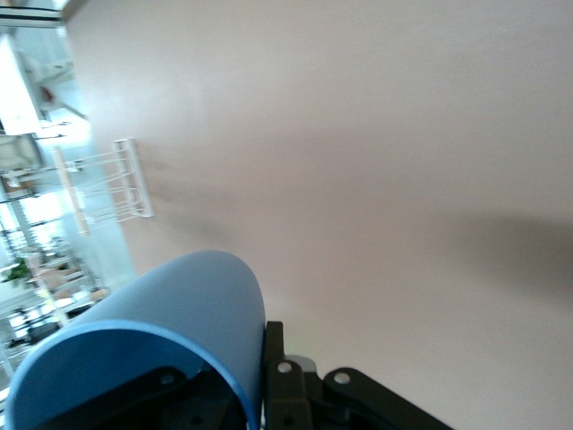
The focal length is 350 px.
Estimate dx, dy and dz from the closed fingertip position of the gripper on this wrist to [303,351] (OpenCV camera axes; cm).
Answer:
(3.9, 19.4, 48.6)

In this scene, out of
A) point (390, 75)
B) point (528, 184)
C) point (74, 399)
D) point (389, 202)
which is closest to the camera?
point (74, 399)

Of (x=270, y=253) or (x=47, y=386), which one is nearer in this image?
(x=47, y=386)

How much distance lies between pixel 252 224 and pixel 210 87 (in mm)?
255

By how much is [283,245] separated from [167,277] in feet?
1.55

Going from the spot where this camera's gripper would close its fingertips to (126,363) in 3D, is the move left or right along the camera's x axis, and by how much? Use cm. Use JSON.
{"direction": "left", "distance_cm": 6.0}

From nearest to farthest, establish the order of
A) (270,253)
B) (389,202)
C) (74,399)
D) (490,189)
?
(74,399), (490,189), (389,202), (270,253)

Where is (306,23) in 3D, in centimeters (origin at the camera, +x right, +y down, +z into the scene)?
(2.2, -23.6, 42.2)

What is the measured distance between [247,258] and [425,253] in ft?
1.26

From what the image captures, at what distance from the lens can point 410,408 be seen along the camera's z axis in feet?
0.32

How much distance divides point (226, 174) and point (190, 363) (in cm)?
51.8

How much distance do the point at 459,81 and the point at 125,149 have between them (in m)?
0.92

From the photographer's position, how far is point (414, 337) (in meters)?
0.45

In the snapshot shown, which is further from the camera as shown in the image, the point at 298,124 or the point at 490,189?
the point at 298,124

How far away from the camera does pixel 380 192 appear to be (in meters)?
0.42

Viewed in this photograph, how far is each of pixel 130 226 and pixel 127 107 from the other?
470mm

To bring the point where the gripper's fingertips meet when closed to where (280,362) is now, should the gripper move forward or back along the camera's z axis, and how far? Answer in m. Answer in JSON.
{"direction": "back", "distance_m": 0.043}

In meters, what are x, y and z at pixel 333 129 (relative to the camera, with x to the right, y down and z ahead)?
(0.057, -0.111, 0.442)

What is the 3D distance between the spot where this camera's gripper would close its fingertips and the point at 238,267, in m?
0.04

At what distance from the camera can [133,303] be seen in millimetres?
104

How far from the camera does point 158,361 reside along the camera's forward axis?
0.16 m

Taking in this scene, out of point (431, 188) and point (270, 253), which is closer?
point (431, 188)

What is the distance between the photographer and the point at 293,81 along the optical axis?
46.6cm

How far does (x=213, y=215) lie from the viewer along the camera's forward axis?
746 mm

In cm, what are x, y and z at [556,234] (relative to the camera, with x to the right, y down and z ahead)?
(23.4, 1.6, 30.0)

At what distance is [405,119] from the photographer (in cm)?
36.8

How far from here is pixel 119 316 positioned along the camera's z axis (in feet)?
0.31
